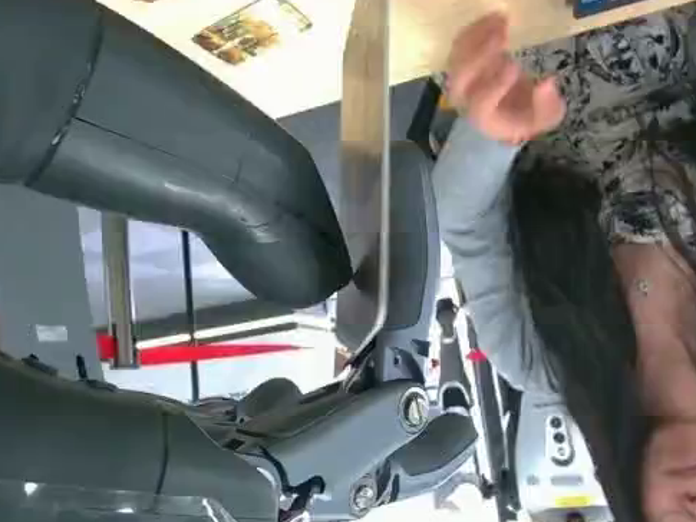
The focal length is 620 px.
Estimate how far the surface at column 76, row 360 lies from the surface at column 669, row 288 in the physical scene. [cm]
98.8 centimeters
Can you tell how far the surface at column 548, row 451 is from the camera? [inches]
66.5 inches
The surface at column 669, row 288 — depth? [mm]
581 millimeters
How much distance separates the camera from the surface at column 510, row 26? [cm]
53.5 centimeters
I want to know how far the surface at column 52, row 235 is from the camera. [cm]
117.2 centimeters
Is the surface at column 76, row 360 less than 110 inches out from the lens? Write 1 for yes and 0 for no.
1
